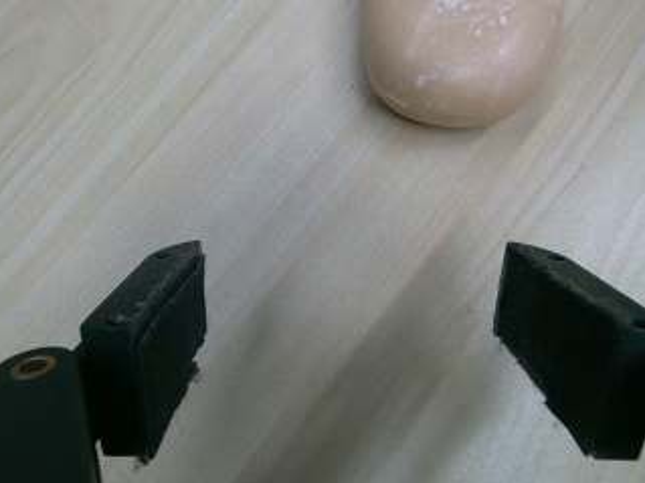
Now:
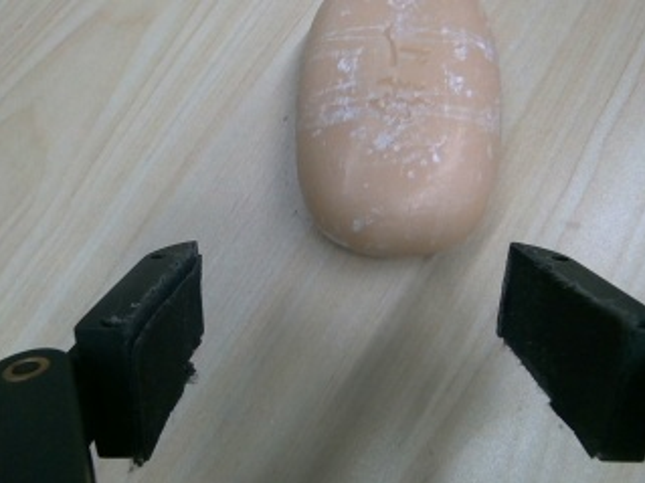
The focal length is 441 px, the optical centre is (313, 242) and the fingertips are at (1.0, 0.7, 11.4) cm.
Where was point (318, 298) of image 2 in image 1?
[368, 166]
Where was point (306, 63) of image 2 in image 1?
out of view
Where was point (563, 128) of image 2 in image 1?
[616, 29]
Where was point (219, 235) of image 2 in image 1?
[276, 102]
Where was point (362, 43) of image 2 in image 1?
out of view
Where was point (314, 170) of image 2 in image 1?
[382, 31]
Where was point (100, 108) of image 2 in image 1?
out of view
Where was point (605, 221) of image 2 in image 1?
out of view
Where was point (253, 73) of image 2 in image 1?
out of view
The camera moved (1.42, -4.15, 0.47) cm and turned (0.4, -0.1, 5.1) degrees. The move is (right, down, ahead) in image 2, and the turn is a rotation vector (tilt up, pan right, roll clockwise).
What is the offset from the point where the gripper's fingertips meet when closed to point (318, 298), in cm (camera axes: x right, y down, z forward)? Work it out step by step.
Match in image 1: (368, 166)
Lens distortion: small
Without the rotation = (368, 166) rotated by (-0.4, 0.1, -5.1) degrees = (362, 165)
Disparity in y = 165 - 298 = -133 px
Pixels from centre = 165 - 242 = -77 px
Depth = (focal length * move down - pixels from centre * move ahead) / disparity = (441 * (-4.15) - (-77) * 0.47) / (-133) = (-1830.15 - (-36.19)) / (-133) = -1793.96 / (-133) = 13.5 cm
Right of the camera = (x - centre x) * depth / focal length = (318 - 313) * 13.5 / 441 = 0.2 cm
Down from the camera = (y - centre y) * depth / focal length = (298 - 242) * 13.5 / 441 = 1.7 cm
From the fingertips = (right, down, depth) - fingertips = (0.2, 1.7, 13.5) - (1.0, 0.7, 11.4) = (-0.8, 1.0, 2.1) cm
Between the fingers? no
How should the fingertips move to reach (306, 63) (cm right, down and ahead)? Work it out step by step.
Match in image 1: out of view, so can't triangulate
Depth ~ 12.8 cm
Right of the camera = (x - centre x) * depth / focal length = (306 - 313) * 12.8 / 441 = -0.2 cm
Down from the camera = (y - centre y) * depth / focal length = (63 - 242) * 12.8 / 441 = -5.2 cm
From the fingertips = (right, down, depth) - fingertips = (-0.2, -5.2, 12.8) - (1.0, 0.7, 11.4) = (-1.2, -5.9, 1.4) cm
Between the fingers? no
